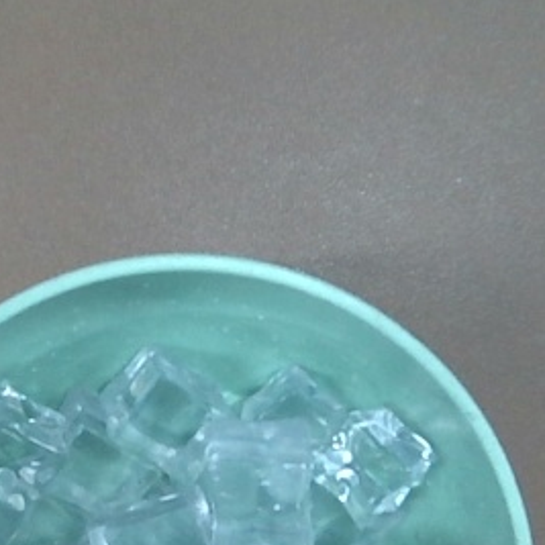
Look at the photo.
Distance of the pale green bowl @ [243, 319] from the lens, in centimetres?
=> 16.5
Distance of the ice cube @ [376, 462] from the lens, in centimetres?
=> 16.8
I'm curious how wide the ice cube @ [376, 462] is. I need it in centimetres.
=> 2.0
